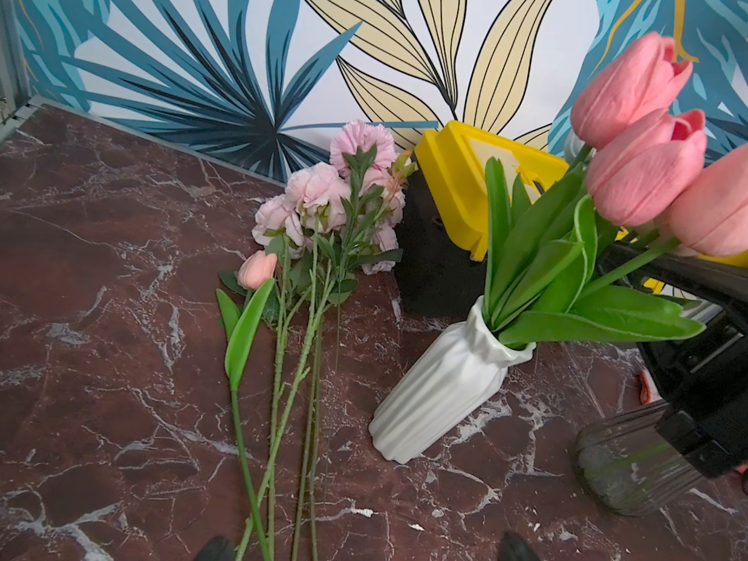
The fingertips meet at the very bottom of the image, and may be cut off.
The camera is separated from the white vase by 31.4cm.
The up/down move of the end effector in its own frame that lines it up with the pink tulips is 7.2cm up.
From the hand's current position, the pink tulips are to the right.
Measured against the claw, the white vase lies right.
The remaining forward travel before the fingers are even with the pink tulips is 11.0cm.
